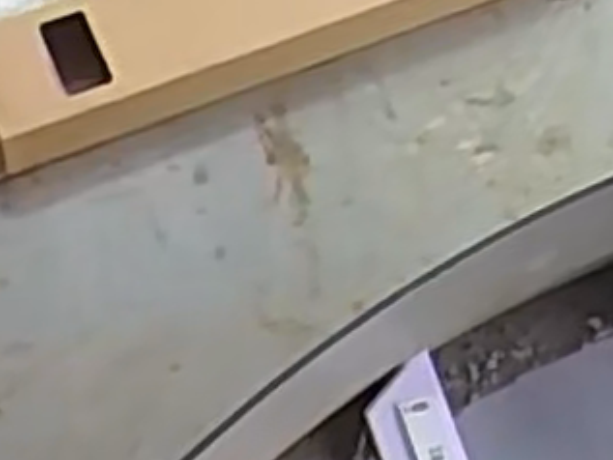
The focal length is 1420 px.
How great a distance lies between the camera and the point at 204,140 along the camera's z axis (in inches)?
24.51

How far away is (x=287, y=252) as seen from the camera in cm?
61.1

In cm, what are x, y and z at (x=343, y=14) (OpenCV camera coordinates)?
(1.6, -9.6, 63.1)

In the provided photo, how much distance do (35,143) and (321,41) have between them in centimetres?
13.5

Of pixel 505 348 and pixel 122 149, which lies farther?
pixel 122 149

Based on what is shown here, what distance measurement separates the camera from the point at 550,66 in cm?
64.8

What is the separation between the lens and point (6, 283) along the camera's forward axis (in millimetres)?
594

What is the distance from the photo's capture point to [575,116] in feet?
2.090

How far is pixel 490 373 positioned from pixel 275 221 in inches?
5.84

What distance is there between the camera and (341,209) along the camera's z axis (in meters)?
0.622

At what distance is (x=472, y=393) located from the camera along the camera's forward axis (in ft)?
1.636

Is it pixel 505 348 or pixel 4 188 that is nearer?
pixel 505 348

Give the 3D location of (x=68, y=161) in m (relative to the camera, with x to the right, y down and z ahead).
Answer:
(-0.103, -0.030, 0.609)

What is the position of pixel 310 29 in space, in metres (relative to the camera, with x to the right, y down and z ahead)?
(0.002, -0.089, 0.628)

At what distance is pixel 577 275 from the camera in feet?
1.672

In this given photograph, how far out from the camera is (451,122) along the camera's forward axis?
24.97 inches

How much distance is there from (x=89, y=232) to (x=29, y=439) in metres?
0.092

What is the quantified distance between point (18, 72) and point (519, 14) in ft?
0.762

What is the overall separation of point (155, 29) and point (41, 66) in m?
0.052

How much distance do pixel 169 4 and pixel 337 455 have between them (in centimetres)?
22.9
